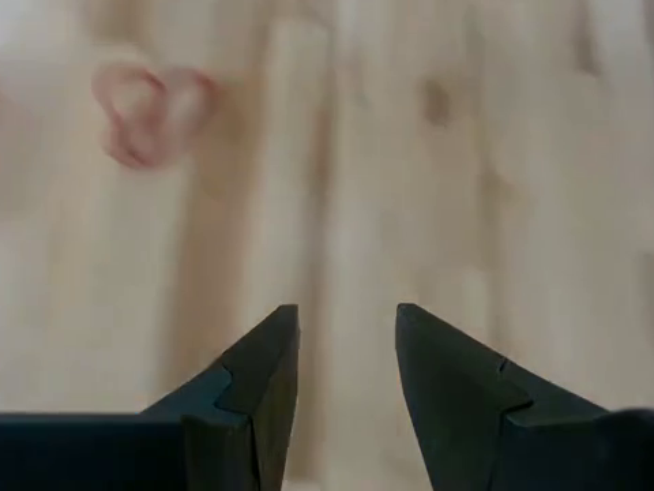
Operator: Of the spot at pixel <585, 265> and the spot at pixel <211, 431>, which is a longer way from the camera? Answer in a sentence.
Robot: The spot at pixel <585, 265> is further away.
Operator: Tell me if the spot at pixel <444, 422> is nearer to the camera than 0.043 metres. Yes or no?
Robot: No.
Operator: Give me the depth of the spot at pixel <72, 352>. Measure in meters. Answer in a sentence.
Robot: It's roughly 0.221 metres from the lens.
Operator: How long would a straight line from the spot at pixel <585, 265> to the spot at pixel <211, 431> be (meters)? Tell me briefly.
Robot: Estimated: 0.268 metres.
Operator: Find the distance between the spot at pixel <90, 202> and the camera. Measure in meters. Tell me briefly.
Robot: 0.248 metres from the camera.
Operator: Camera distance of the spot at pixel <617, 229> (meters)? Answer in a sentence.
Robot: The depth is 0.265 metres.
